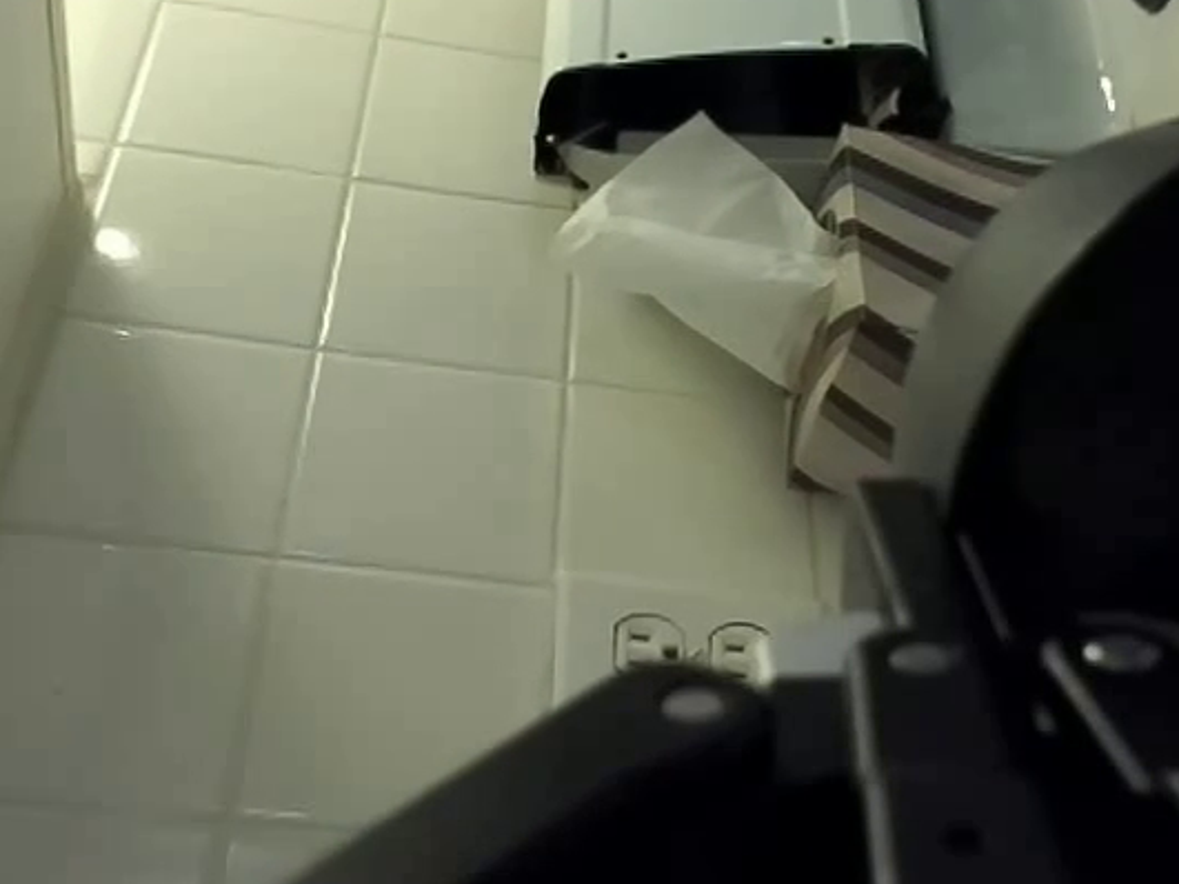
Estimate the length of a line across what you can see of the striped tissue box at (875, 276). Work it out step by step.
Real size: about 13.9 cm
Opposite edges: (791, 440), (944, 145)
Size in pixels = sqrt((944 - 791)^2 + (440 - 145)^2) = 332 px
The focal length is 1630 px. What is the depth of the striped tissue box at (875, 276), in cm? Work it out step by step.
Distance from the camera = focal length * real size / size in pixels = 1630 * 13.9 / 332 = 68.2 cm
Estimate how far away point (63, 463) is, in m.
0.654
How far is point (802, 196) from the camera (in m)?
0.724
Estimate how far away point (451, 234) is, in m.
0.770
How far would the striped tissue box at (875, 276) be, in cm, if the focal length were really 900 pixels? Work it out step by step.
Distance from the camera = focal length * real size / size in pixels = 900 * 13.9 / 332 = 37.7 cm
